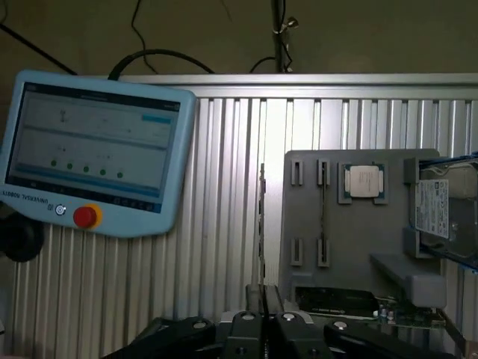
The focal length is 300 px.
breadth of the square silver processor @ 364,179	51 mm
estimated 3D distance, the blue-edged tablet @ 95,149 to the square silver processor @ 364,179	391 mm
viewer distance to the grey holder block @ 423,286	272 mm
